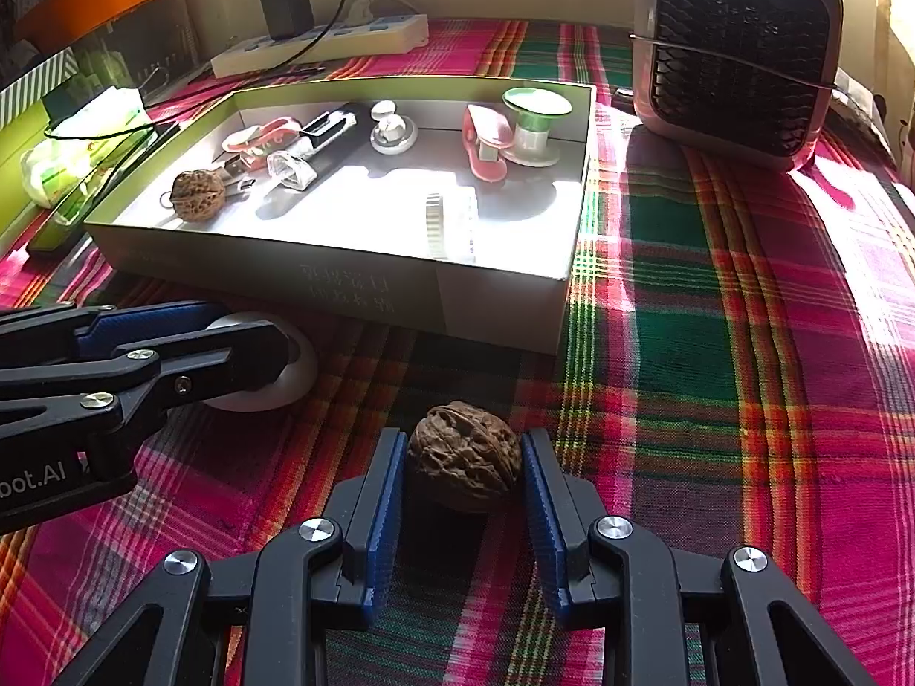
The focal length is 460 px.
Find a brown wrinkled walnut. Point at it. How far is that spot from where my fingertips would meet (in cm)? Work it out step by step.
Where the fingertips would meet: at (462, 452), depth ≈ 12.9 cm
Brown wrinkled walnut: at (464, 450), depth ≈ 10.6 cm
Ahead = object depth − fingertip depth = 10.6 − 12.9 = -2.3 cm
Right of the fingertips ≈ 0.0 cm
Down from the fingertips ≈ -0.7 cm
Distance = √(ahead² + right² + down²) = √((-2.3)² + 0.0² + (-0.7)²) = 2.4 cm
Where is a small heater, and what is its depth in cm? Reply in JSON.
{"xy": [736, 34], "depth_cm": 16.3}
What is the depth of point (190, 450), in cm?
13.6
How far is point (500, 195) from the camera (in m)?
0.204
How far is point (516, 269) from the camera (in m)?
0.124
